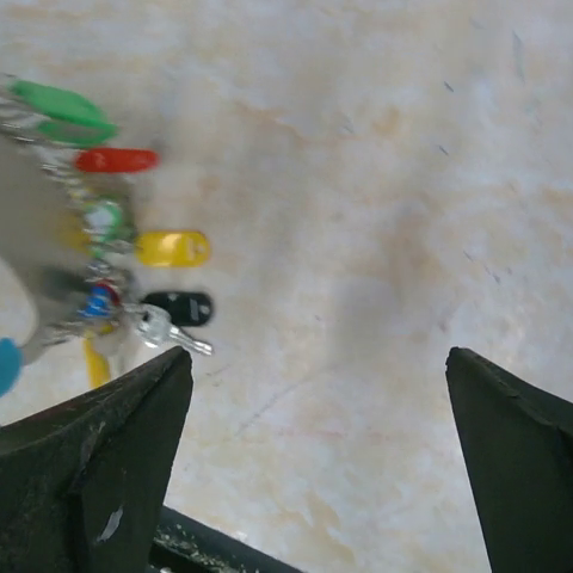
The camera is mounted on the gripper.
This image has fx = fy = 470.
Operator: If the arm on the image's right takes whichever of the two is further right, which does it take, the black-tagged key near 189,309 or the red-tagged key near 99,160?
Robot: The black-tagged key.
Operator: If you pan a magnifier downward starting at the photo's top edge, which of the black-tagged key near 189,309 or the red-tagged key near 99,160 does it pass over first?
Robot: The red-tagged key.
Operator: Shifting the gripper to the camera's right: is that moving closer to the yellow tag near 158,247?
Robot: No.
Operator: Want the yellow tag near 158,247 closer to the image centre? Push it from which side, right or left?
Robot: Left.
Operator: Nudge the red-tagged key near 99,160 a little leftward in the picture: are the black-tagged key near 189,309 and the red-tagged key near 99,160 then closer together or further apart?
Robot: Further apart.
